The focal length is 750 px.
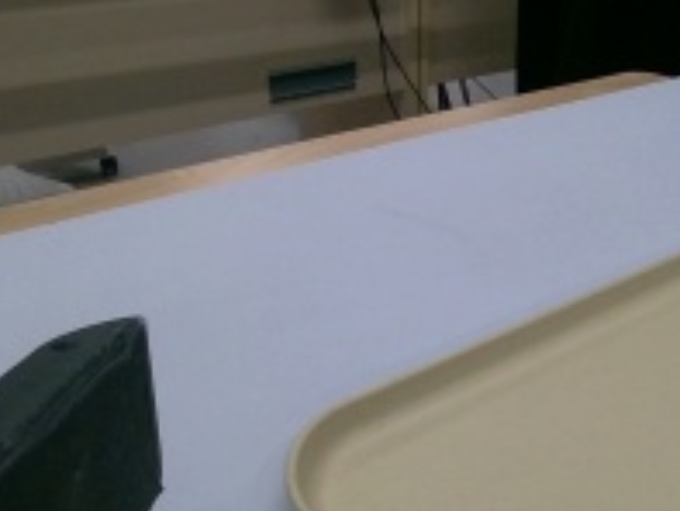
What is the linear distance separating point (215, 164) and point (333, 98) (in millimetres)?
1118

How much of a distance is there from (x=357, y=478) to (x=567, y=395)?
3.19 inches

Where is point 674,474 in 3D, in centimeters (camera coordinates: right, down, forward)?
(10.1, 6.6, 21.3)

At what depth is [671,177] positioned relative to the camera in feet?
1.415

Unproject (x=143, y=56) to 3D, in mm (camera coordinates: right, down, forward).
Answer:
(-346, -352, 1397)

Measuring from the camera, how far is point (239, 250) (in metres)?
0.368

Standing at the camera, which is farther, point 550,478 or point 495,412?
point 495,412

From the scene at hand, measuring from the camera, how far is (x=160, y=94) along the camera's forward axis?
1439 millimetres

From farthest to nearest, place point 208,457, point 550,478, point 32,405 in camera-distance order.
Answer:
point 208,457, point 550,478, point 32,405

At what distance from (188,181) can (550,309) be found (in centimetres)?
29.4

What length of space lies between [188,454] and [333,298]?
0.105m

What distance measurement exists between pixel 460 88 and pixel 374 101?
23.4 cm

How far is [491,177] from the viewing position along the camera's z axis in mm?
442

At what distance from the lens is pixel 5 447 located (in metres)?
0.067

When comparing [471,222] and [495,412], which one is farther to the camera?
[471,222]

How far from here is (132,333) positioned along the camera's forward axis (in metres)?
0.089

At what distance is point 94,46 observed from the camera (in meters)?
1.353

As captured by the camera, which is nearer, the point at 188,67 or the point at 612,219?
the point at 612,219

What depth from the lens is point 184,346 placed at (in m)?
0.293

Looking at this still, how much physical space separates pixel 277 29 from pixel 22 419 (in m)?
1.496

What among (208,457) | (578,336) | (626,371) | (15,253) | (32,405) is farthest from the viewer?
(15,253)

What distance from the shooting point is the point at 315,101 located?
1.596 meters

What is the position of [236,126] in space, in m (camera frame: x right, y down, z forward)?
(-0.213, -0.270, 1.625)
